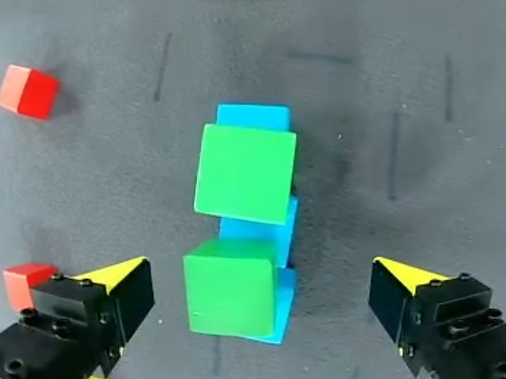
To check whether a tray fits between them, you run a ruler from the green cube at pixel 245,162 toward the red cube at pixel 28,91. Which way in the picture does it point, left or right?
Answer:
left
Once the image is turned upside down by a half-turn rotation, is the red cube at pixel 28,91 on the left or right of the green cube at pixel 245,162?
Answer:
right
